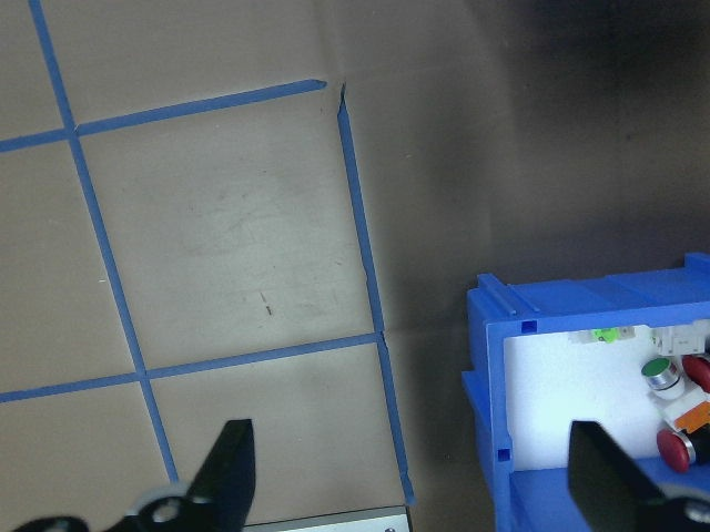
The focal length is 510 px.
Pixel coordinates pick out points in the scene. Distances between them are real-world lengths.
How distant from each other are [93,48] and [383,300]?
0.336 meters

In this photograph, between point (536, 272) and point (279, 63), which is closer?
point (279, 63)

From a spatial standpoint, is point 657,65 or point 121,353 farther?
point 121,353

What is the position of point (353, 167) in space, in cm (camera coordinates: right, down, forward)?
(-0.6, -8.8, 45.8)

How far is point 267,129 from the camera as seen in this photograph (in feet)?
1.481

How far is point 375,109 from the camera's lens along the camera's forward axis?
0.446m

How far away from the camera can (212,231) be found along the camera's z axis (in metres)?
0.474

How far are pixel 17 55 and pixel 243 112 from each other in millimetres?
200

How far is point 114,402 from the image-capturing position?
20.35 inches

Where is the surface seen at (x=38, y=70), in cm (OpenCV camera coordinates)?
(-27.8, -17.0, 44.3)

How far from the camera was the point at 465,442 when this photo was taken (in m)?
0.520

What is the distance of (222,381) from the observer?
0.509m

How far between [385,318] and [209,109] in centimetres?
24.8

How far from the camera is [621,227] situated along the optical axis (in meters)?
0.466

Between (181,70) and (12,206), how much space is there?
0.204 m

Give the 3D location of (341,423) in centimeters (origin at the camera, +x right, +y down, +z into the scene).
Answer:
(-1.9, 15.9, 51.8)

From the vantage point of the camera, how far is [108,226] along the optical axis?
0.474 meters

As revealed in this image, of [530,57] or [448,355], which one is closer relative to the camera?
[530,57]

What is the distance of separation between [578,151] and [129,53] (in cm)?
39.8

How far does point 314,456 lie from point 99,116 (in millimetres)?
382

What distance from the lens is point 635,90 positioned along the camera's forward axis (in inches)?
17.25
